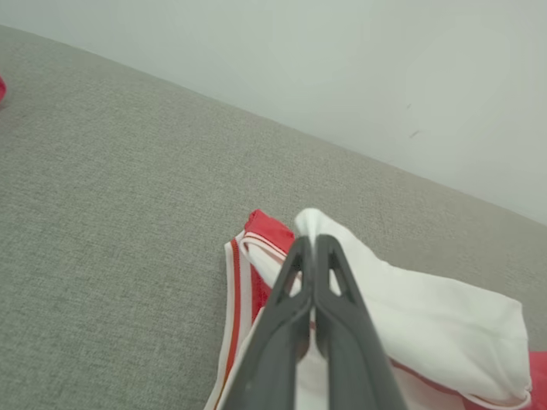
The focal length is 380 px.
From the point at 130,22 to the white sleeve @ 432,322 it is 58.2 centimeters.
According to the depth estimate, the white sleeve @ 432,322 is 14.5 centimeters from the camera.
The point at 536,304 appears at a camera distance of 31.5 centimeters.
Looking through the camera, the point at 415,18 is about 51.9 centimeters away.
